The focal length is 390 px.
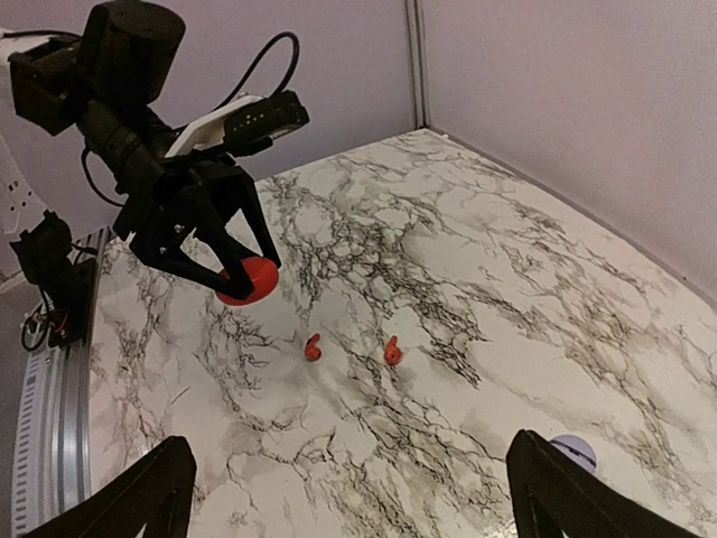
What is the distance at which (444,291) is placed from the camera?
424 millimetres

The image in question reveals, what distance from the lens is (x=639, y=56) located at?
338 millimetres

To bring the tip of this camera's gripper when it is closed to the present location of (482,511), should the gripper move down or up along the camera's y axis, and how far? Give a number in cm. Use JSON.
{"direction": "down", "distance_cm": 13.3}

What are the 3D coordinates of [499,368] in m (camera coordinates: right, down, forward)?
(0.142, 0.096, 0.337)

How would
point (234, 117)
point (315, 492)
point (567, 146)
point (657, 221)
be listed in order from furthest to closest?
point (567, 146), point (657, 221), point (315, 492), point (234, 117)

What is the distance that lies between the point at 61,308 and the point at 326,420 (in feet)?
1.455

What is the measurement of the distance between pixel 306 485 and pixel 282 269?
283 mm

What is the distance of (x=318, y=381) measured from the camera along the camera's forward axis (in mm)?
356

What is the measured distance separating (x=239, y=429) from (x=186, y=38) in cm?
63.1

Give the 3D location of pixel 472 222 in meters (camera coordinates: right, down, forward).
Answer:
(0.171, -0.061, 0.515)

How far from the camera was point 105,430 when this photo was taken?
328mm

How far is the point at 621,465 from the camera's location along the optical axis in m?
0.236

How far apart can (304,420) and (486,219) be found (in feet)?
1.201

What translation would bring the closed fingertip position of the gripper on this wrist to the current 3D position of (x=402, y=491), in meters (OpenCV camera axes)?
(0.041, 0.123, 0.171)

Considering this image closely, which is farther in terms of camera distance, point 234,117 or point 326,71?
point 326,71

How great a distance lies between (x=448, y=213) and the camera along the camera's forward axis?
54.1 centimetres

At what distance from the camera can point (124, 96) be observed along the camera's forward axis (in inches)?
8.60

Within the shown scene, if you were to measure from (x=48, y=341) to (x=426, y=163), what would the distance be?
27.04 inches

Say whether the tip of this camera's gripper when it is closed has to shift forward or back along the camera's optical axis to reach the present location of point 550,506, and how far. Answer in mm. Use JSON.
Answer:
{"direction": "back", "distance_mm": 26}

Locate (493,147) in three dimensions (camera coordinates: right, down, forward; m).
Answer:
(0.278, -0.228, 0.682)

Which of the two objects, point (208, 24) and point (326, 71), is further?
point (326, 71)

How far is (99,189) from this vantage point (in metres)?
0.638

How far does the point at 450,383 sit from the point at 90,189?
716 millimetres

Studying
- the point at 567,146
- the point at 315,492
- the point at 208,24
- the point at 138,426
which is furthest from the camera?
the point at 208,24

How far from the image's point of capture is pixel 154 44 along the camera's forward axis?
195 millimetres

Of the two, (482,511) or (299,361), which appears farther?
(299,361)

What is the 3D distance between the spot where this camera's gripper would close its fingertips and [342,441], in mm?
234
